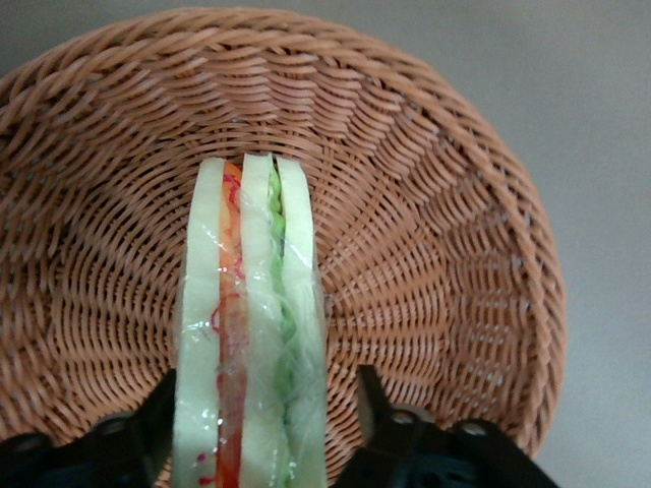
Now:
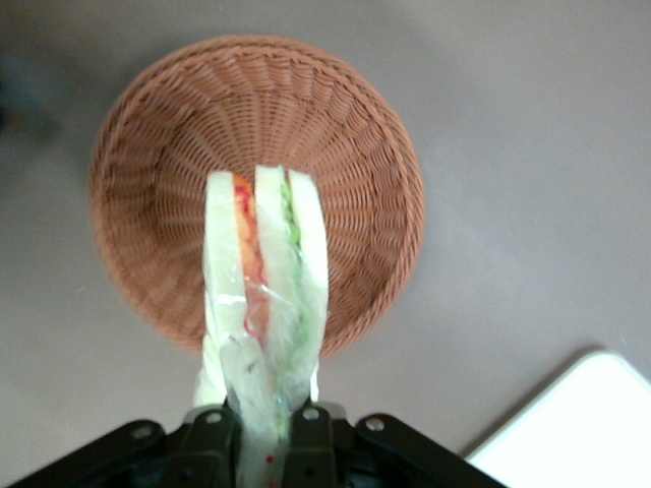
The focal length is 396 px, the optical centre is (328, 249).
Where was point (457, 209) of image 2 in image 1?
[574, 313]
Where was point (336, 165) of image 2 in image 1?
[385, 253]
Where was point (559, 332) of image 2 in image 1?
out of view
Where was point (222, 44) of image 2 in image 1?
[178, 24]
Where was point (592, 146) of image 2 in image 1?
out of view
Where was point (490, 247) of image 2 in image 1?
[625, 369]
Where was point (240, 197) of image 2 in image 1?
moved
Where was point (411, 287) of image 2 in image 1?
hidden
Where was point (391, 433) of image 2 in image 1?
on the gripper
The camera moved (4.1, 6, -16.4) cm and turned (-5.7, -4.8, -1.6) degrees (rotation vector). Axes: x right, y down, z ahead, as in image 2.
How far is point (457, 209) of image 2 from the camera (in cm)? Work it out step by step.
Match in image 1: (574, 313)
Lens distortion: small
With the camera's turn undone = (574, 313) rotated by (5.7, 4.8, 1.6) degrees = (618, 283)
Parallax in x = 618 − 457 = 161 px
Pixels from centre = 618 − 328 = 290 px
Depth = (focal length × move right − pixels from centre × move ahead) ÷ parallax = (396 × 4.1 − 290 × (-16.4)) ÷ 161 = (1623.6 − (-4756)) ÷ 161 = 6379.6 ÷ 161 = 39.6 cm
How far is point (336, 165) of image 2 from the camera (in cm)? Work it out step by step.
Match in image 1: (385, 253)
Lens distortion: small
With the camera's turn undone = (385, 253) rotated by (5.7, 4.8, 1.6) degrees = (420, 215)
Parallax in x = 420 − 336 = 84 px
Pixels from centre = 420 − 328 = 92 px
Depth = (focal length × move right − pixels from centre × move ahead) ÷ parallax = (396 × 4.1 − 92 × (-16.4)) ÷ 84 = (1623.6 − (-1508.8)) ÷ 84 = 3132.4 ÷ 84 = 37.3 cm
